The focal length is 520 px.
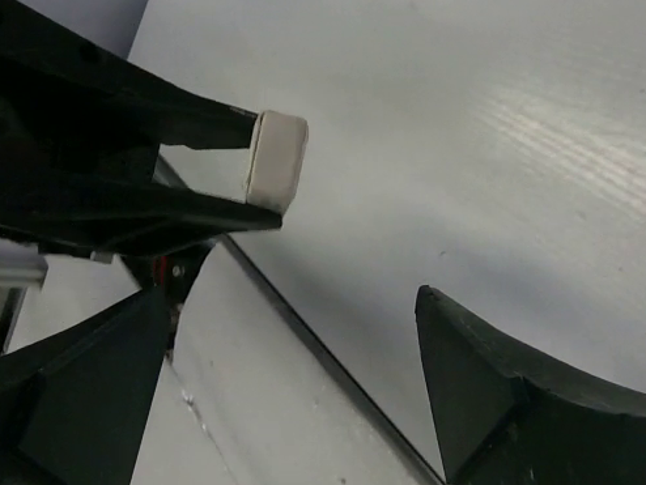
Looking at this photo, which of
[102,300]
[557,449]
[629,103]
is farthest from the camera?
[102,300]

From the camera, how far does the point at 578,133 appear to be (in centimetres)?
27.1

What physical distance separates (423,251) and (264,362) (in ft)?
0.560

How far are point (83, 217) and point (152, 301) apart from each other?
73 millimetres

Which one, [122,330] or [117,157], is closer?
[122,330]

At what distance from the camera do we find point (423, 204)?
0.334 meters

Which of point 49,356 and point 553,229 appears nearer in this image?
point 49,356

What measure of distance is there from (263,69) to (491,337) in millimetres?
414

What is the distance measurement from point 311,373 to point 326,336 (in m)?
0.030

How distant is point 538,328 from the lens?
0.277 m

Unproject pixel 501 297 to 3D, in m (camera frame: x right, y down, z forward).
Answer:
(0.101, 0.031, 0.292)

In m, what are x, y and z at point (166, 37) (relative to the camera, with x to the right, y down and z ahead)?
(-0.189, -0.248, 0.608)

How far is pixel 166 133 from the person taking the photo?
0.200 m

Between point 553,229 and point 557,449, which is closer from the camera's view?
point 557,449

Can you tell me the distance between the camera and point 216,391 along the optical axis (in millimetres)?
464

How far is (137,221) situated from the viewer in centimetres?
20.6

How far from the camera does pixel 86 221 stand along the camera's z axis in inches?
8.05

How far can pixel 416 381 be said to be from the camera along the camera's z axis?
325 mm

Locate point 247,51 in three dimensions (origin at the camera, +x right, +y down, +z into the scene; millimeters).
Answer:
(-72, -183, 487)

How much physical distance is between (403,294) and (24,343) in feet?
2.557

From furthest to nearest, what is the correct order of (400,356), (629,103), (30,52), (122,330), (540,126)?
1. (400,356)
2. (540,126)
3. (629,103)
4. (30,52)
5. (122,330)

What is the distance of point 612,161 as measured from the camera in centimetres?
25.8

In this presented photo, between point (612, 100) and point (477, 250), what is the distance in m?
0.105
